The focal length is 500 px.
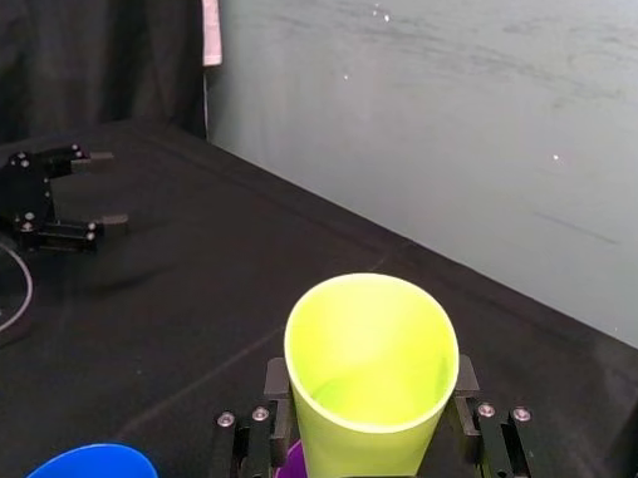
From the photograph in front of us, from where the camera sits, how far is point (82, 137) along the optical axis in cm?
78.4

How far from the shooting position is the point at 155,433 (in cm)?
33.4

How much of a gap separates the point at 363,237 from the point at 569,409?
26.9 centimetres

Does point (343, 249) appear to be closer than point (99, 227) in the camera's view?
No

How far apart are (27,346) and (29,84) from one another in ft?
1.842

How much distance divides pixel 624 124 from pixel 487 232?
0.258 meters

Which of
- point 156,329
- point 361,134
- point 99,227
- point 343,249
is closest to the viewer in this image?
point 99,227

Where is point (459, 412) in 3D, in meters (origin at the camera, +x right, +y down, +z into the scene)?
(0.046, 0.056, 0.160)

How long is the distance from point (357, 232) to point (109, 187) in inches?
12.80

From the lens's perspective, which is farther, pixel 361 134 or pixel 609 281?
pixel 361 134

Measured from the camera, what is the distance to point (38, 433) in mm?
332

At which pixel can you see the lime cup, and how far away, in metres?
(371, 374), 0.197 metres

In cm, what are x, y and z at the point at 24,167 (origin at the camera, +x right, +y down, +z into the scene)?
(-23.5, -5.7, 40.0)

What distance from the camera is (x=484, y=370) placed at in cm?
38.5

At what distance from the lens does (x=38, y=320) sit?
425 millimetres

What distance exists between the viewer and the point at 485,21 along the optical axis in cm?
66.6

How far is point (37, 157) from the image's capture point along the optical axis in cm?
41.1

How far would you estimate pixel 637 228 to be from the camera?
1.995 ft
